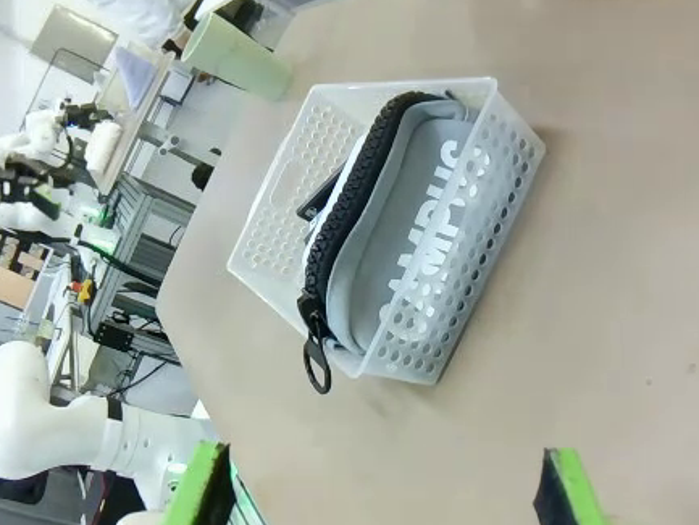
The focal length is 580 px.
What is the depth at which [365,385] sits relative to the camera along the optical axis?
0.468m

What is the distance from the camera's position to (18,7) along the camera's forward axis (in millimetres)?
3592

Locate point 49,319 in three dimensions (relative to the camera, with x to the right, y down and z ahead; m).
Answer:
(-1.436, 0.263, 2.539)

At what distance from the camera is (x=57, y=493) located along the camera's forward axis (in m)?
3.130

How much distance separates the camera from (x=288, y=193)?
23.86 inches

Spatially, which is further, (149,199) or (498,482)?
(149,199)

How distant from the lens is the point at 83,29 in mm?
3857

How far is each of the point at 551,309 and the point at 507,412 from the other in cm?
7.0

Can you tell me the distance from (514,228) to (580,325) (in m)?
0.097

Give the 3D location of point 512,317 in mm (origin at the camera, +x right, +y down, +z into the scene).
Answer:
(107, 36, 373)

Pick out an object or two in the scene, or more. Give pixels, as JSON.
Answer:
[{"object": "pouch", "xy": [422, 226]}]

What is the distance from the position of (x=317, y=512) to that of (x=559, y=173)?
0.327m

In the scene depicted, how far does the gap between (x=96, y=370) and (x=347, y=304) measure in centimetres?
244.1

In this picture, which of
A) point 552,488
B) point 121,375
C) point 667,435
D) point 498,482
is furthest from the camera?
point 121,375

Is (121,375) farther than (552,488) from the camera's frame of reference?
Yes

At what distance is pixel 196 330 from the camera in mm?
812

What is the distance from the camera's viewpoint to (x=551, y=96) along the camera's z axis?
416 millimetres

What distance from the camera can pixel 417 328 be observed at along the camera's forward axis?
381 millimetres
